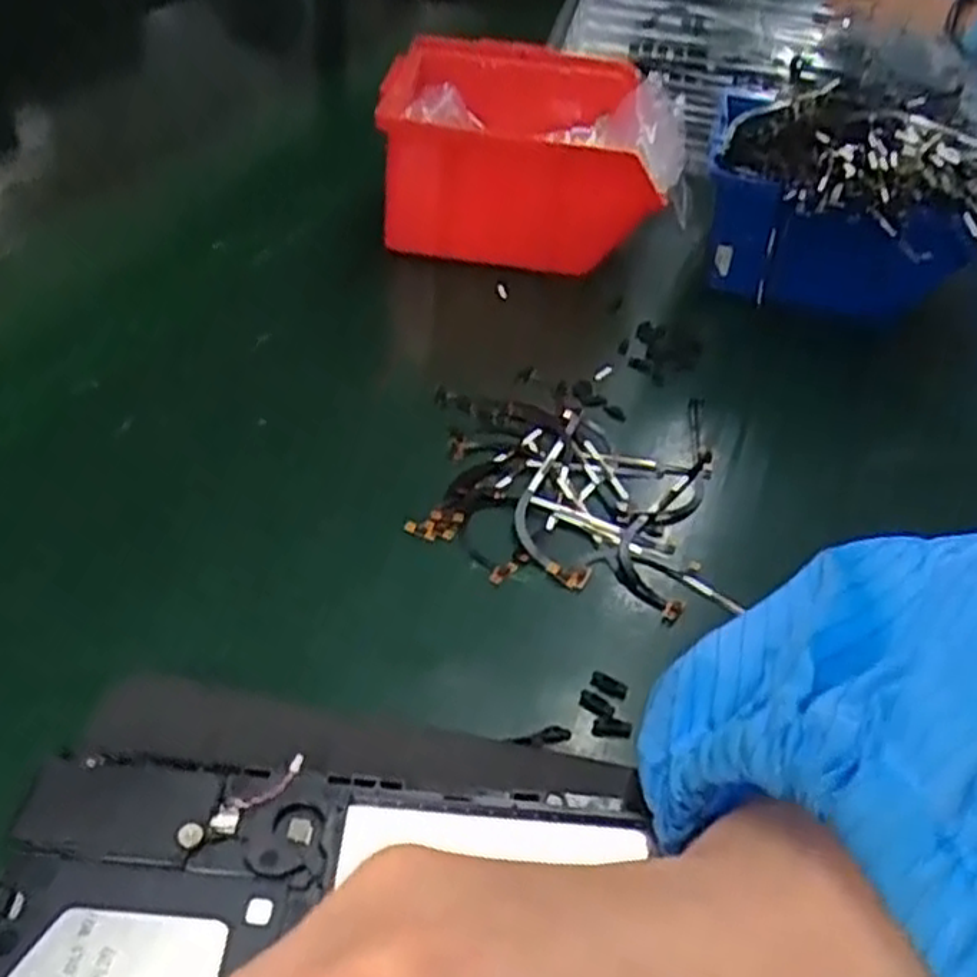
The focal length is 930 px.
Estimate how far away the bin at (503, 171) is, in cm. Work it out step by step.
Opposite edges: (384, 197), (665, 197)
True size ≈ 14.1 cm
Size in the image = 665 - 384 = 281 px
Depth = focal length * true size / size in the image = 930 * 14.1 / 281 = 46.7 cm
